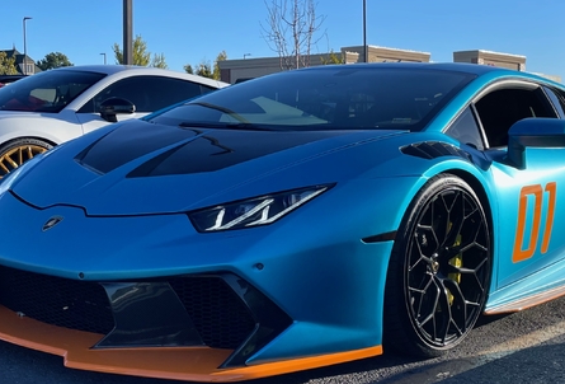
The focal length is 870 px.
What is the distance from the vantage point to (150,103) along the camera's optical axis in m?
6.82

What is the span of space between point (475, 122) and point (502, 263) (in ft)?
2.11

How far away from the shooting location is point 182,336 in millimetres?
2771

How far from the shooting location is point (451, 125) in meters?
3.61

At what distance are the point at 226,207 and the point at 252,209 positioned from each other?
83 millimetres

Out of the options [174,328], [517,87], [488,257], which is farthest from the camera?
[517,87]

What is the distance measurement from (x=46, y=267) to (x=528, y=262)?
2.07 meters

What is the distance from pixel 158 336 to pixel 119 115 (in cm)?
407

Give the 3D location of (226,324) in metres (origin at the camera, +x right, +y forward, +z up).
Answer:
(-0.18, 2.76, -0.42)

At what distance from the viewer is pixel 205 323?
276 cm

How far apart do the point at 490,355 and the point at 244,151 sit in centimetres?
124

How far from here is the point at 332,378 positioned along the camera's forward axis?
3.03 meters

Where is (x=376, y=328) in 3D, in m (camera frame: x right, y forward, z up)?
(0.32, 2.96, -0.47)

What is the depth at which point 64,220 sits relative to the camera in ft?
9.75

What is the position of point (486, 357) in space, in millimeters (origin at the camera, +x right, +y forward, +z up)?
(785, 3333, -636)

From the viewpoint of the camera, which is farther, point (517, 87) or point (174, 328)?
point (517, 87)

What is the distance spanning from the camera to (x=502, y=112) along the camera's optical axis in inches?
160

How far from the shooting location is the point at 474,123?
3777mm

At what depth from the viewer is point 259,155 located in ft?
10.4

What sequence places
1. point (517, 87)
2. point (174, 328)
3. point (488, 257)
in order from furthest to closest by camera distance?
point (517, 87)
point (488, 257)
point (174, 328)

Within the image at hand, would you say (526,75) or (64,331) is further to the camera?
(526,75)

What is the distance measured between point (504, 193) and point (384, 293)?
87 cm

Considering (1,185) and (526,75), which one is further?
(526,75)
